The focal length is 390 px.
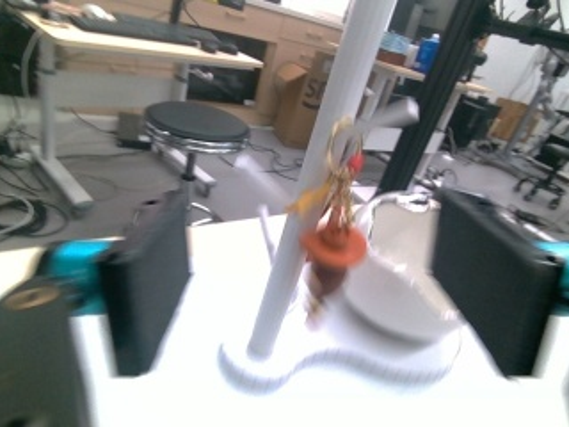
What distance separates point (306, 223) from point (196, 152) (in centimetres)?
87.3

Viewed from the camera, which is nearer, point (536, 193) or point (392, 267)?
point (392, 267)

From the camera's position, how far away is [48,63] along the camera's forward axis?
1412 millimetres

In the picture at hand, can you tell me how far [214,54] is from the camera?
4.763ft

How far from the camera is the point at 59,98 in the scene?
1591 mm

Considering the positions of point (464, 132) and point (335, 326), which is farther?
point (464, 132)

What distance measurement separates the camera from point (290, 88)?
2651 mm

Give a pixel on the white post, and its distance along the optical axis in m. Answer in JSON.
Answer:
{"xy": [319, 169], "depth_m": 0.212}

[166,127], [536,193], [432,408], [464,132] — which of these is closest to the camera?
[432,408]

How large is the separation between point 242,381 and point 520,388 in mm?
262

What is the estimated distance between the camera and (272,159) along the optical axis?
244.3 centimetres

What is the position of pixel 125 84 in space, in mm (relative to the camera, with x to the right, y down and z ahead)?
(-720, -583, 1724)

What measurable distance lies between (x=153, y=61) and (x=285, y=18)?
1.105 metres

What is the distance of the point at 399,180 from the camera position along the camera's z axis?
1509 mm

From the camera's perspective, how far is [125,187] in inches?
67.15

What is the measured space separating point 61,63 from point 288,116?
4.848ft

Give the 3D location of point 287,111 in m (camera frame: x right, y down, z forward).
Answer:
(0.017, -0.718, 2.712)

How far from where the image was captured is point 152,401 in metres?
0.249
